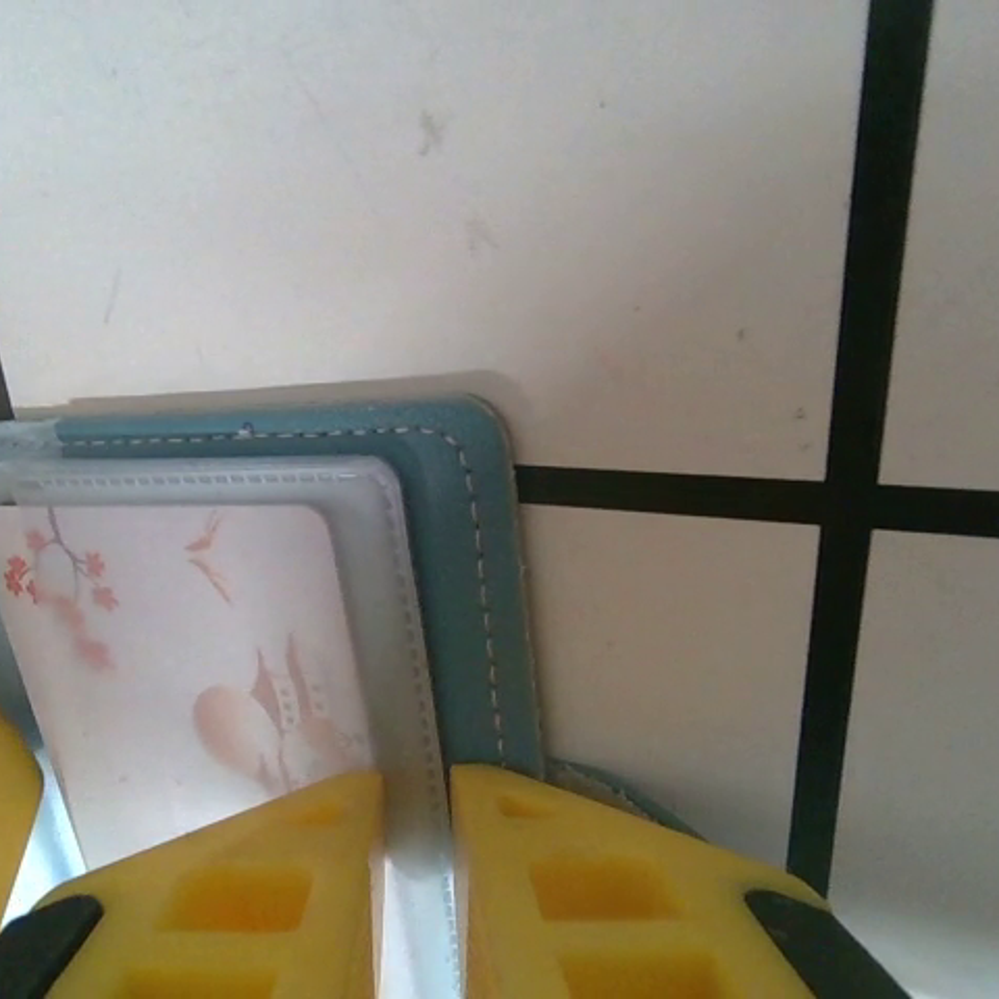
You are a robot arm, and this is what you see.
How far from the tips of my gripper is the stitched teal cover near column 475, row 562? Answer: 3.2 centimetres
